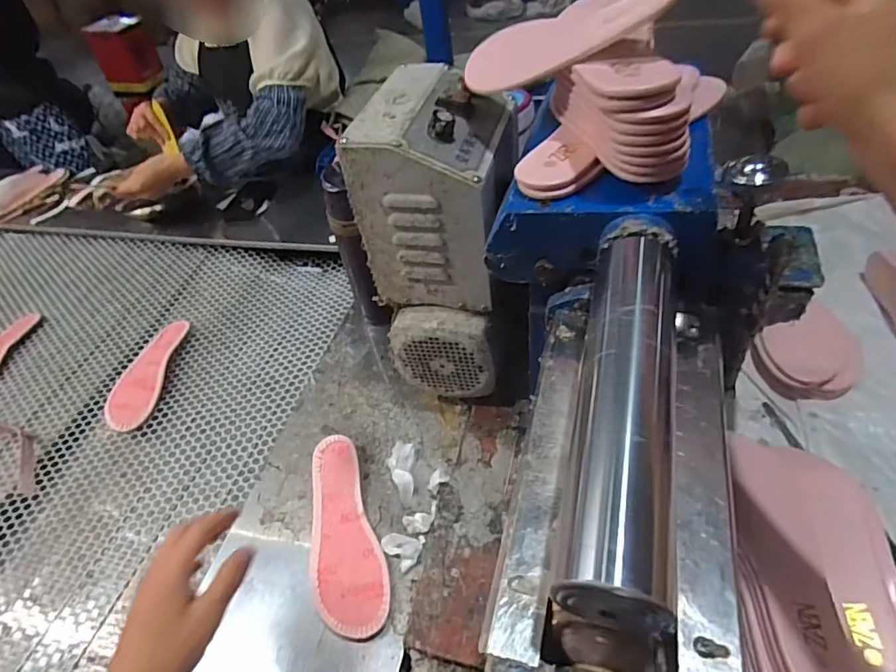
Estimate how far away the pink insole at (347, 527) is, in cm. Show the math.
Edge pixels: (323, 438), (364, 640)
Physical span ~ 23.9 cm
Span in pixels = sqrt((364 - 323)**2 + (640 - 438)**2) = 206 px
Focal length ~ 510 px
Depth = focal length * physical span / span in pixels = 510 * 23.9 / 206 = 59.2 cm
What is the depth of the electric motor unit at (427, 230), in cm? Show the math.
Edge pixels: (437, 63), (412, 384)
Physical span ~ 38.8 cm
Span in pixels = sqrt((437 - 412)**2 + (384 - 63)**2) = 322 px
Depth = focal length * physical span / span in pixels = 510 * 38.8 / 322 = 61.5 cm
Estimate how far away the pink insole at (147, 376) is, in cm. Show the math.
Edge pixels: (173, 321), (117, 432)
Physical span ~ 21.0 cm
Span in pixels = sqrt((173 - 117)**2 + (432 - 321)**2) = 124 px
Depth = focal length * physical span / span in pixels = 510 * 21.0 / 124 = 86.4 cm
